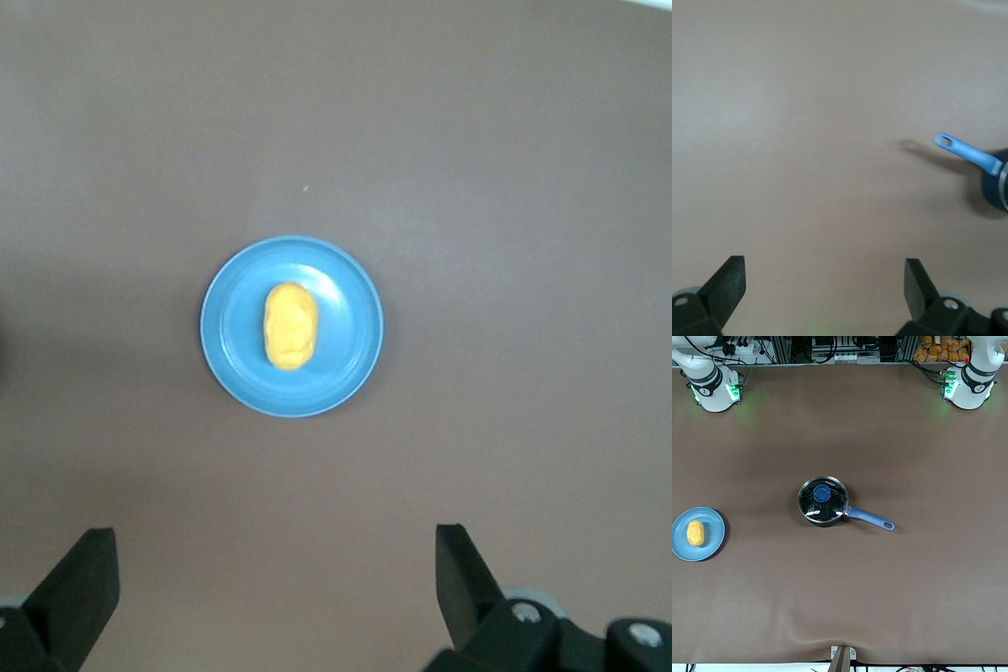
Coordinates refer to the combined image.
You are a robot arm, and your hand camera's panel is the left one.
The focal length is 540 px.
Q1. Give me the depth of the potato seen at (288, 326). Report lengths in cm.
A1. 55.2 centimeters

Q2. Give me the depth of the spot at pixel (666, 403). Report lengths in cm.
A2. 63.9 centimeters

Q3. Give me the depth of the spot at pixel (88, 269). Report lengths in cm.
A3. 59.1 centimeters

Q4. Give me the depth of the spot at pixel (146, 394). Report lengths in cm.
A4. 61.2 centimeters

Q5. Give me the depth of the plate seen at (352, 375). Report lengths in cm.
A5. 60.3 centimeters

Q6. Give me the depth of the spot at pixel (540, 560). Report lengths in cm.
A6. 65.7 centimeters

